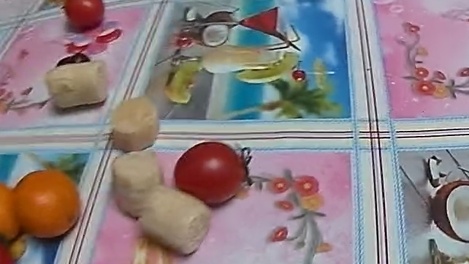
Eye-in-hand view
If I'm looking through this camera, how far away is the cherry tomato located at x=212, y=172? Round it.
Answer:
It's 0.20 metres away.
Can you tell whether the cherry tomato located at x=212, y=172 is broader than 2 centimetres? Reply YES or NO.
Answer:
YES
